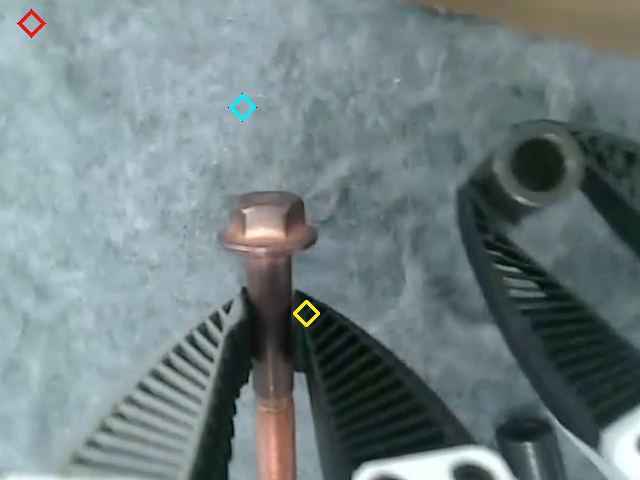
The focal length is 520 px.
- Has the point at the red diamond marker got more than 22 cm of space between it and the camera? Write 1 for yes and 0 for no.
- 0
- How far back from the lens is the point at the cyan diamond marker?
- 16.6 cm
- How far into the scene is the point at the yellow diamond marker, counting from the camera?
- 11.3 cm
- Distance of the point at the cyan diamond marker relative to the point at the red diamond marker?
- 7.0 cm
